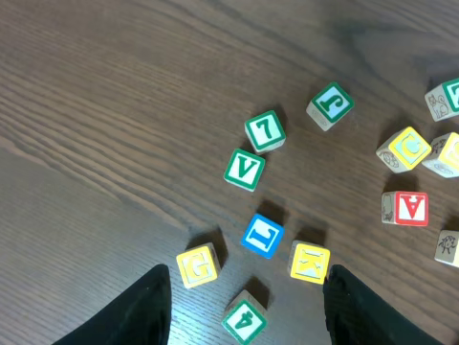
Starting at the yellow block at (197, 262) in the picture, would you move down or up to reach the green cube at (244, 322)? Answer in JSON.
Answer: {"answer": "down"}
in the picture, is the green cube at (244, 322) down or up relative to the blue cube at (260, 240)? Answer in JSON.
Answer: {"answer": "down"}
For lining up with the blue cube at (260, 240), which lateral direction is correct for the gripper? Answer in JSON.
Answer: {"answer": "right"}
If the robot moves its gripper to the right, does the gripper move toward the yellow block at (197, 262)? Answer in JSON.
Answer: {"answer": false}
